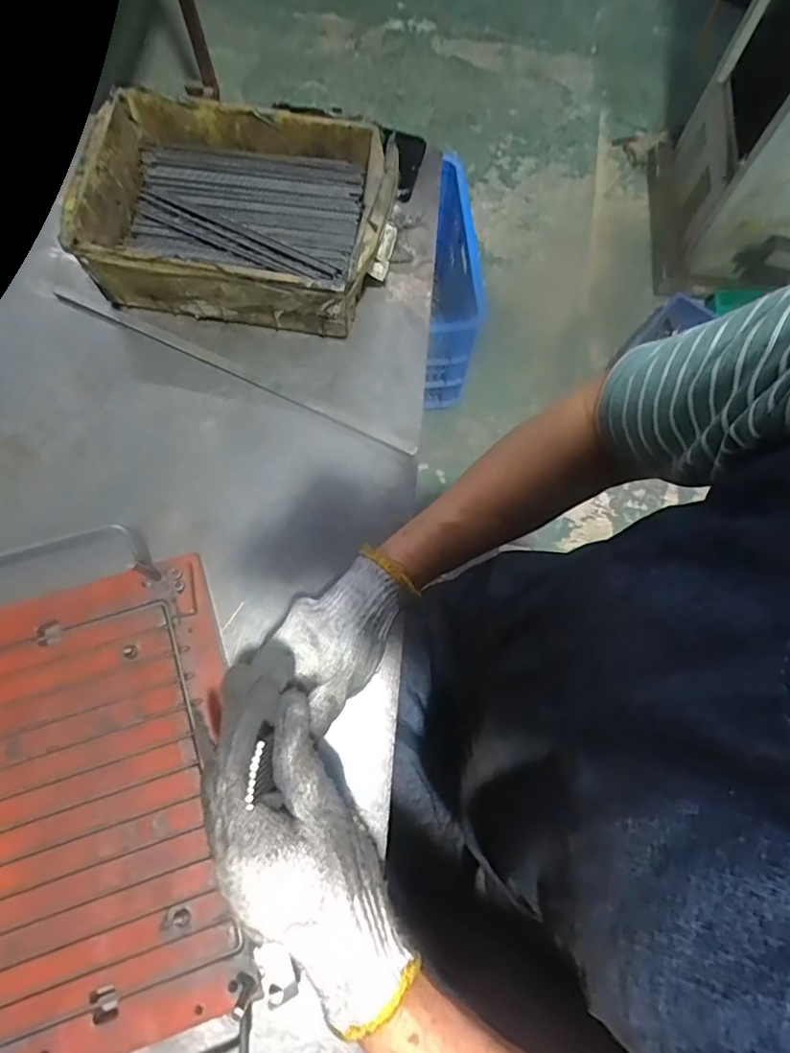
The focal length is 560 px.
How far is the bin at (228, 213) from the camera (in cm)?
50.6
